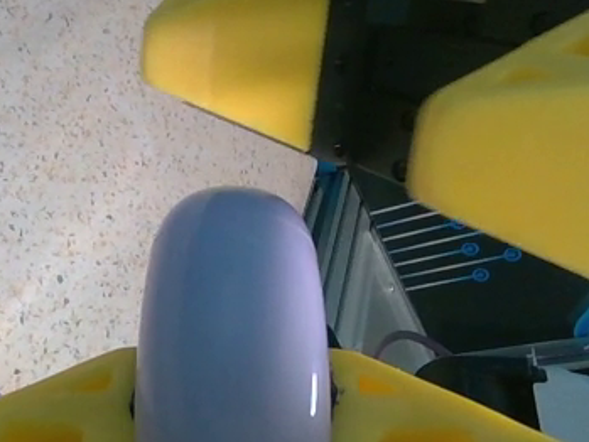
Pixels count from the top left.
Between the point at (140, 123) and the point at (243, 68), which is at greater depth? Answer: point at (140, 123)
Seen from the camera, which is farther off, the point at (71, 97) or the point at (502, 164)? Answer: point at (71, 97)
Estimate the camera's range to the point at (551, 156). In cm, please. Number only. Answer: 8.5
